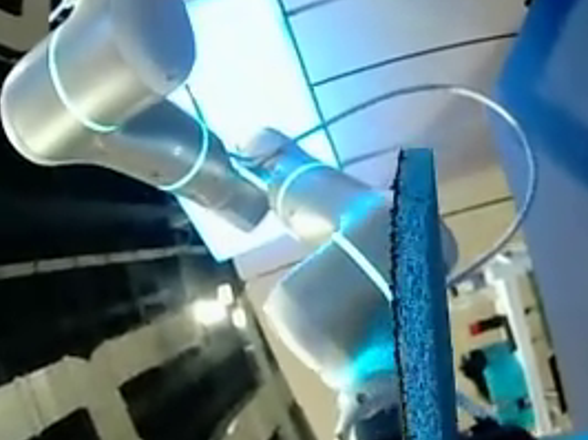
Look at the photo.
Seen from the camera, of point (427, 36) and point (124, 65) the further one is point (427, 36).
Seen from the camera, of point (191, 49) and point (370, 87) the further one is point (370, 87).
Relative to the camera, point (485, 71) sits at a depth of 209 centimeters.
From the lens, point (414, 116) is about 217 centimeters away.
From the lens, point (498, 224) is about 213 centimeters away.
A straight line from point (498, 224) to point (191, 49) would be 204 centimeters long.
